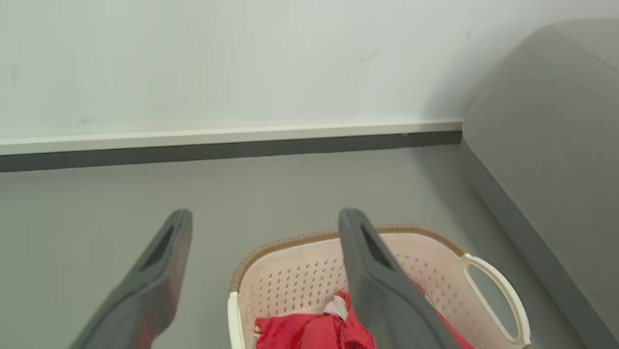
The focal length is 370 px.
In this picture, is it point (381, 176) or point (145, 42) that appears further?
point (381, 176)

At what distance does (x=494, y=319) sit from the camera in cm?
42.8

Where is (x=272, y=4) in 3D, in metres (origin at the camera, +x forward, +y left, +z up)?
(0.594, 0.059, 0.262)

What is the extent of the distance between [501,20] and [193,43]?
56.3 cm

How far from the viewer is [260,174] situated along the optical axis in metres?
0.735

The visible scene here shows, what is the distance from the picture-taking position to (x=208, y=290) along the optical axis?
20.97 inches

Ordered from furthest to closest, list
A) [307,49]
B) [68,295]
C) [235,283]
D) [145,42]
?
[307,49]
[145,42]
[68,295]
[235,283]

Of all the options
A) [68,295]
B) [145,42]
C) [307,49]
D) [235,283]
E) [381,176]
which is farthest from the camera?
[381,176]

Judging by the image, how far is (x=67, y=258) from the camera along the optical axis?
0.516 meters

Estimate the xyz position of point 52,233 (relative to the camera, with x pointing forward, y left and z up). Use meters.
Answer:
(0.540, 0.415, -0.093)

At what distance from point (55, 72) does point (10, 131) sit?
0.143 metres

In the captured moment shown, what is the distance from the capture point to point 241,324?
37.8 centimetres

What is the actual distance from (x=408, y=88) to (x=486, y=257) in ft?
1.158

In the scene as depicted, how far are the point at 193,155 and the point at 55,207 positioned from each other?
265 mm

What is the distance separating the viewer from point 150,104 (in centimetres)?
62.9

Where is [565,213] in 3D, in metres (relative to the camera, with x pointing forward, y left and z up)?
(0.557, -0.359, -0.056)

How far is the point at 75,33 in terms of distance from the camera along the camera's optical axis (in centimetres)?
52.1

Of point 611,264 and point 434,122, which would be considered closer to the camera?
point 611,264

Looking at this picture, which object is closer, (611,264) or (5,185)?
(611,264)

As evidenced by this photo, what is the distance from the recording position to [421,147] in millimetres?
888

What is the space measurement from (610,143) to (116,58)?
699 mm

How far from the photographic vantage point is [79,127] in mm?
609

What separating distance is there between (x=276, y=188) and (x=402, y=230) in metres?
0.285
